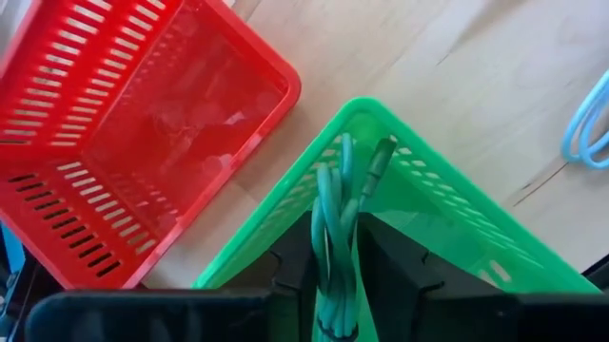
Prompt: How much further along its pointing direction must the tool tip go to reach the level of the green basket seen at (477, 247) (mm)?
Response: 47 millimetres

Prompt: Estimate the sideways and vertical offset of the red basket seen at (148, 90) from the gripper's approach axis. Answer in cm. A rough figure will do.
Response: 11 centimetres left, then 4 centimetres up

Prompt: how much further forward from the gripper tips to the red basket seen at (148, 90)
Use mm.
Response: 98 millimetres

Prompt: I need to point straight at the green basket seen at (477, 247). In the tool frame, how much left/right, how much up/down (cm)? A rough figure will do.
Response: 8 centimetres right, then 4 centimetres down

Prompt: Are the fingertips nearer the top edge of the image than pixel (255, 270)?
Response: yes

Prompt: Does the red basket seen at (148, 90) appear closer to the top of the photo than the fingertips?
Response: yes

